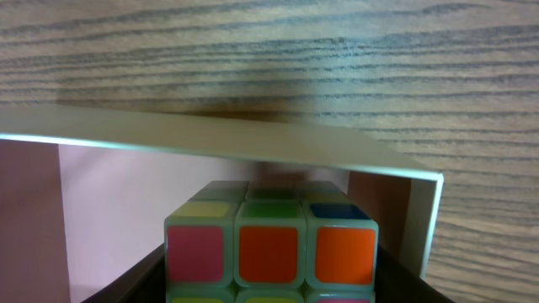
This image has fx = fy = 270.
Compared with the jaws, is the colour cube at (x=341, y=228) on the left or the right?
right

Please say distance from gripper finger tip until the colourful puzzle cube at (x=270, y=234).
approximately 3.0 cm

